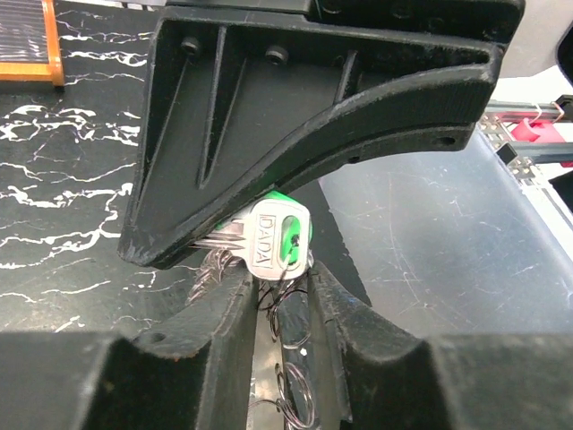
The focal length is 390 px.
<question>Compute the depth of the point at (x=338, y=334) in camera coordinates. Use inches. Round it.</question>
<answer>3 inches</answer>
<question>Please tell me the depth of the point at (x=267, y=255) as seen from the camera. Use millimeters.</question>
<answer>123 millimeters</answer>
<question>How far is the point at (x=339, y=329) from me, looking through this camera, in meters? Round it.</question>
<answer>0.08 meters</answer>
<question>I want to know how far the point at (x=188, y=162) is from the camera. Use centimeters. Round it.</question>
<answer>12 centimeters</answer>
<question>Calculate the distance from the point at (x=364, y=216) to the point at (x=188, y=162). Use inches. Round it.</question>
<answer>16 inches</answer>
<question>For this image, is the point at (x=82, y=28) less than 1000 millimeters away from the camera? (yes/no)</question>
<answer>Yes</answer>
